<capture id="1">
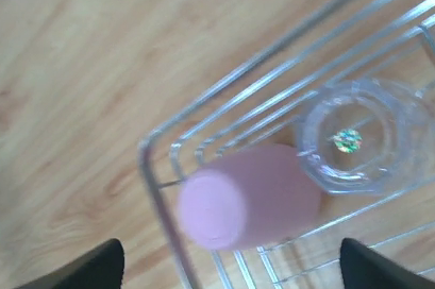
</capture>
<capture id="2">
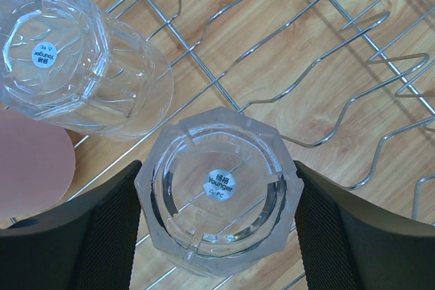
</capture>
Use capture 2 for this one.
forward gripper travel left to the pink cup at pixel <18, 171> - 1.5 cm
